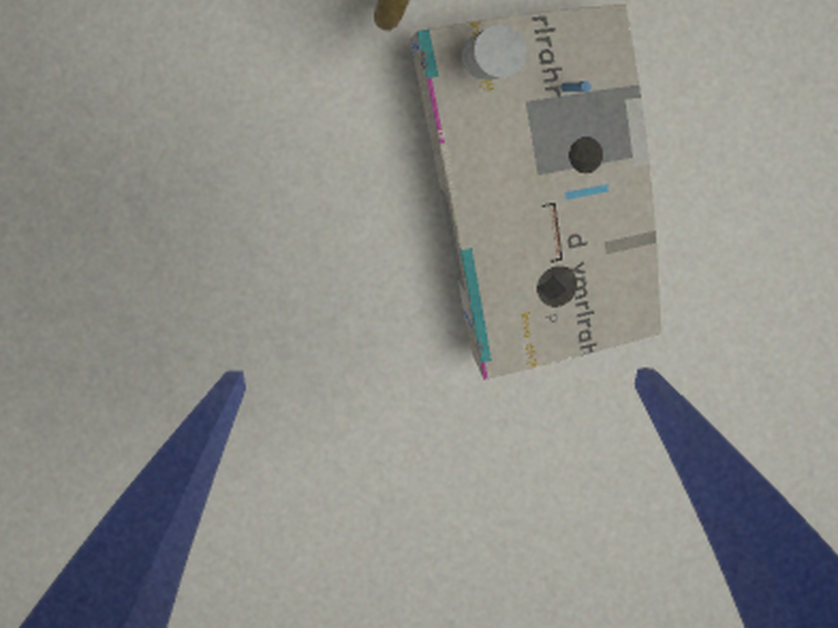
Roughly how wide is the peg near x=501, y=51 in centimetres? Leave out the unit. 2.0
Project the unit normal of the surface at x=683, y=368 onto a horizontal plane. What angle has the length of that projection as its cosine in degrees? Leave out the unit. 90
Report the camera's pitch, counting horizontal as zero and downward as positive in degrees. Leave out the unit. 68
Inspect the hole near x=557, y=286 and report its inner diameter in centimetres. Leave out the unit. 2.0
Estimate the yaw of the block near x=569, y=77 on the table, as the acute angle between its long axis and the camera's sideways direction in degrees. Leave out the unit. 79
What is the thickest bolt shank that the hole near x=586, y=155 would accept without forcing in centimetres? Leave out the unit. 1.6
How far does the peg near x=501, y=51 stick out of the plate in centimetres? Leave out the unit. 2.7
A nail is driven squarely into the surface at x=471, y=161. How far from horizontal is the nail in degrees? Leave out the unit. 90
